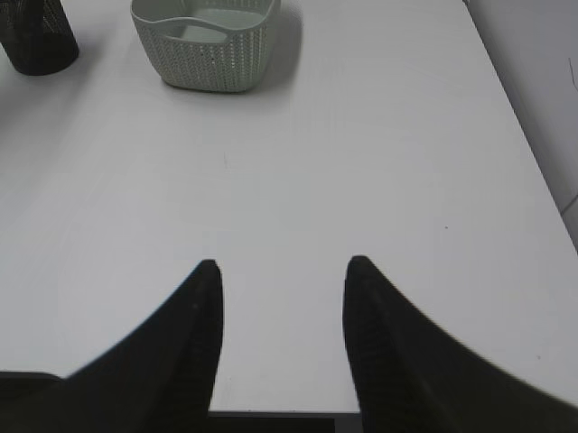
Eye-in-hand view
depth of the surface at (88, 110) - 487 mm
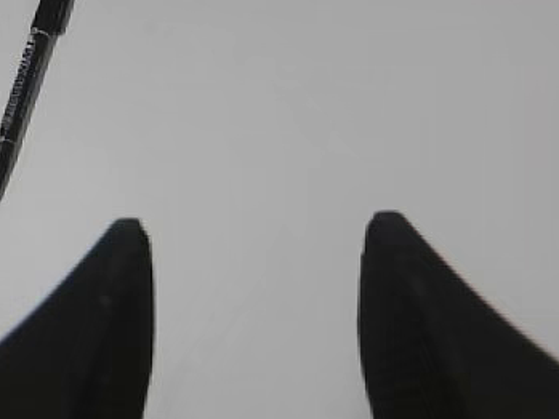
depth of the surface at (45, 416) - 72 mm
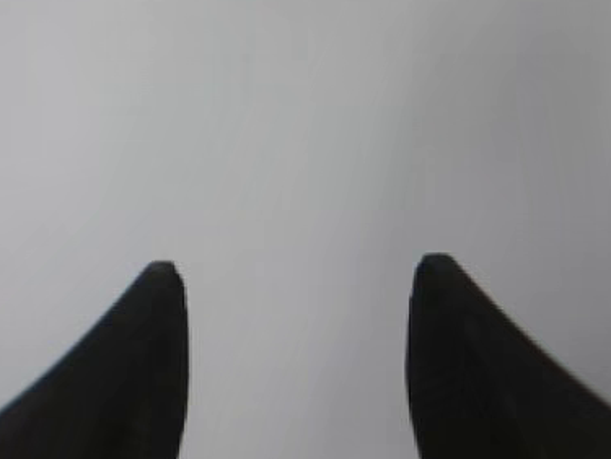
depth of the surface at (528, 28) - 349 mm
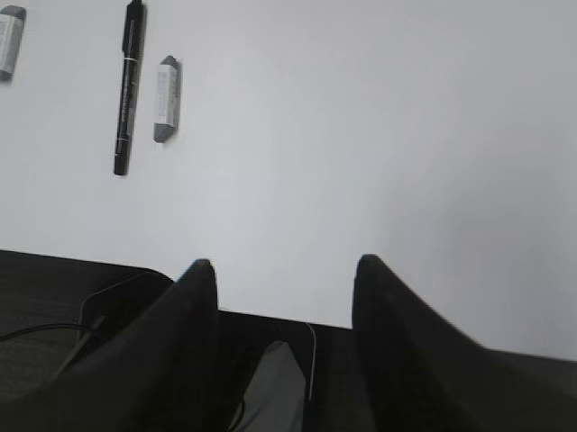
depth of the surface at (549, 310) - 307 mm
